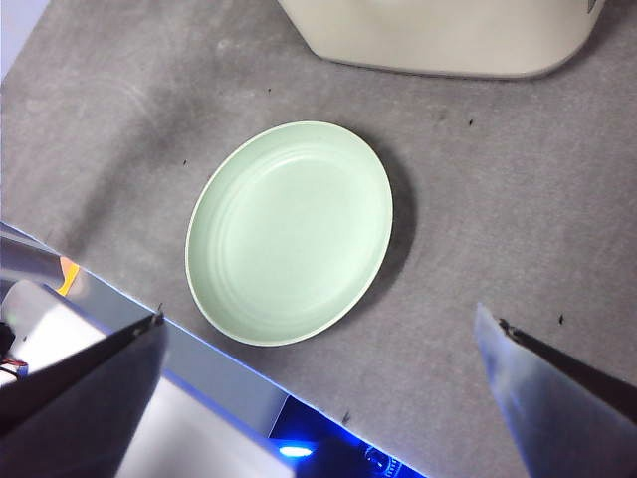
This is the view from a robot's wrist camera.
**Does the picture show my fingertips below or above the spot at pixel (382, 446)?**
above

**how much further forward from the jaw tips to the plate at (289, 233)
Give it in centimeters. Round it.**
roughly 26 cm

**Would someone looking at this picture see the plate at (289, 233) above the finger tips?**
yes

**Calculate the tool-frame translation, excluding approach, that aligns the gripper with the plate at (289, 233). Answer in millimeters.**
left 32 mm / down 68 mm

